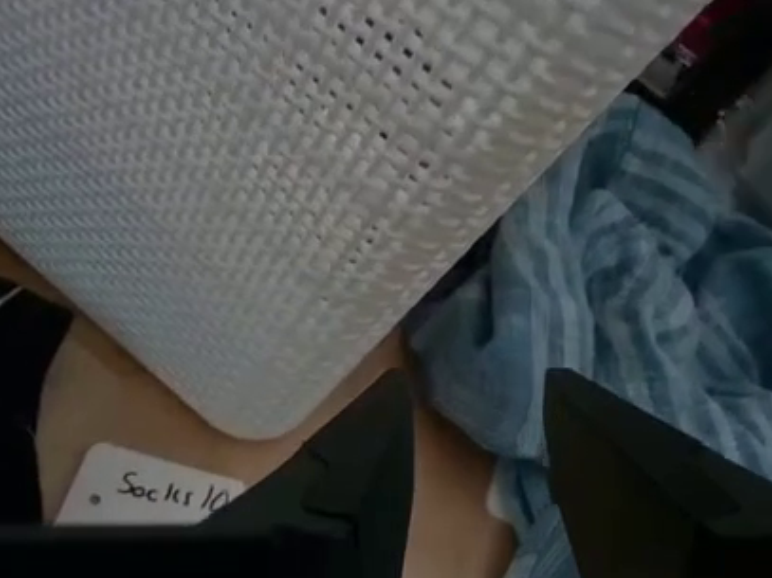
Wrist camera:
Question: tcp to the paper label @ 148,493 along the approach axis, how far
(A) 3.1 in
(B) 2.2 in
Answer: (B)

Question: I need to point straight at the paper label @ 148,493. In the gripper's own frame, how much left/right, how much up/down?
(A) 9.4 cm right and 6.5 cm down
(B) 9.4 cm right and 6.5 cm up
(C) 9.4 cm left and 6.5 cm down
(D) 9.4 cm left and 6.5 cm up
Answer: (C)

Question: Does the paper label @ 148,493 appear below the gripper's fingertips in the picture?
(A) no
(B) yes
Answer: (B)

